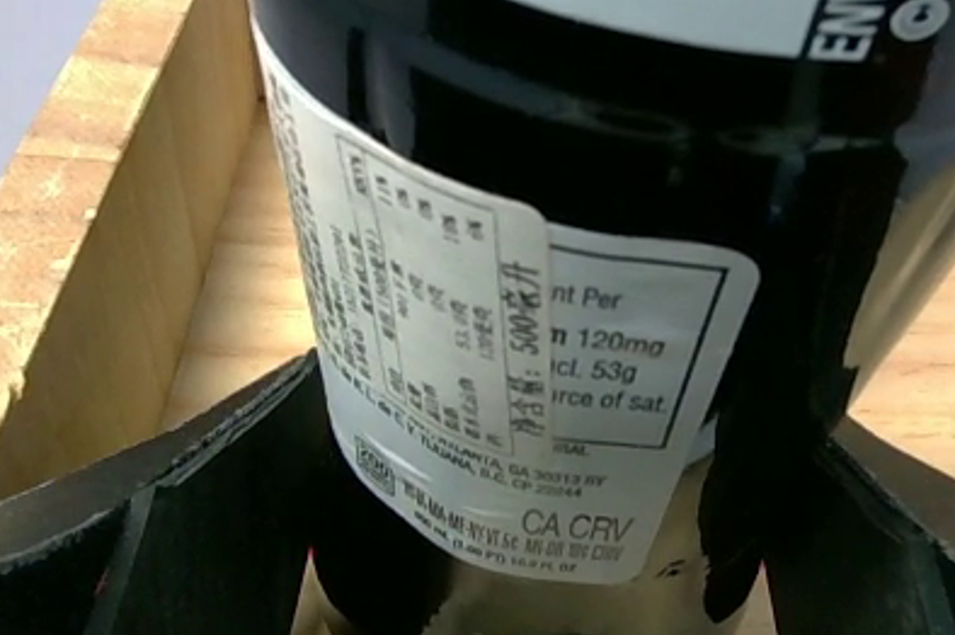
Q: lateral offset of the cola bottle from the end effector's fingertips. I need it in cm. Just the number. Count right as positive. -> +1.2
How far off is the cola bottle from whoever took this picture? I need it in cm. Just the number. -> 5.3
